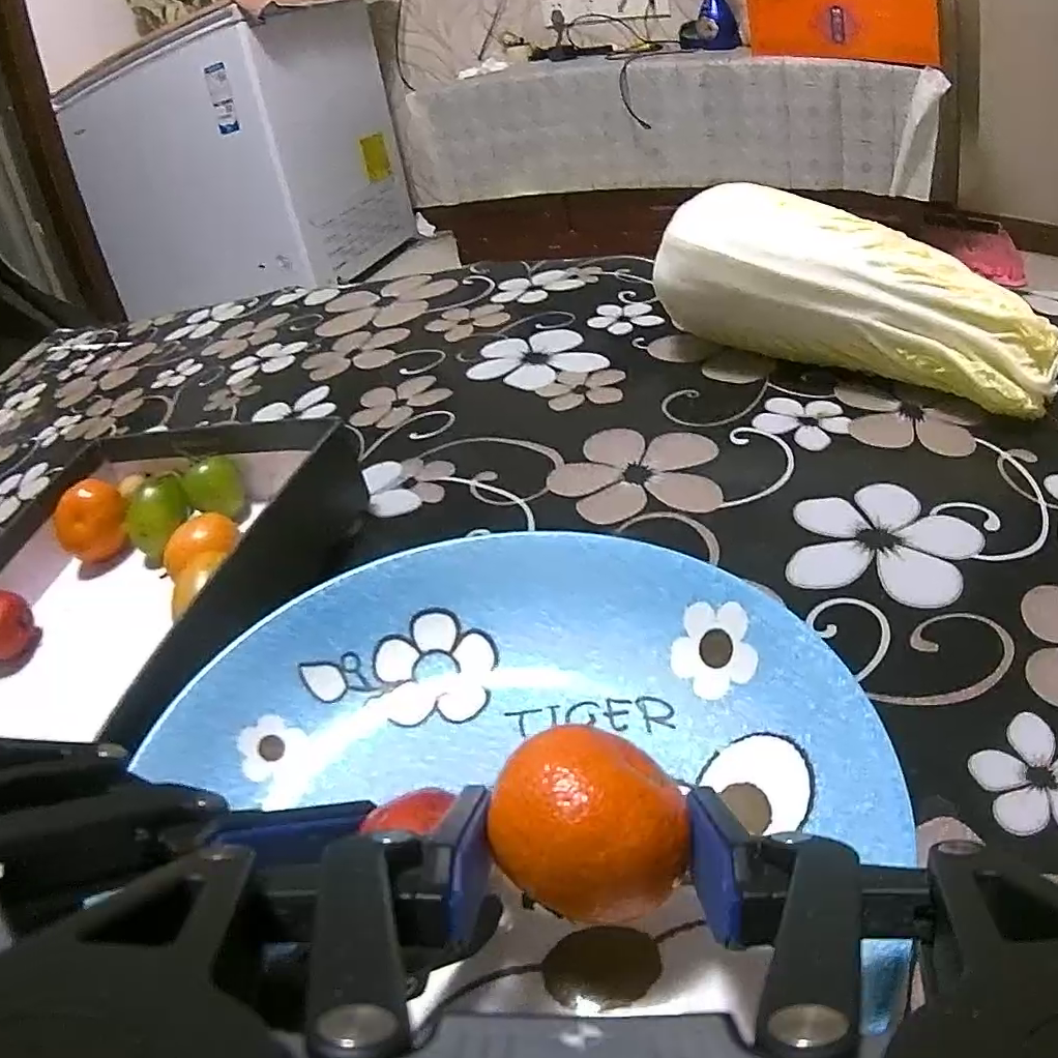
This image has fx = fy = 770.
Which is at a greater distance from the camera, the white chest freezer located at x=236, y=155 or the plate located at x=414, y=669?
white chest freezer

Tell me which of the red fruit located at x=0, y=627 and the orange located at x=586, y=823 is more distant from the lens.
red fruit

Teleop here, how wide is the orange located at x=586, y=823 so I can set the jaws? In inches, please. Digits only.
1.4

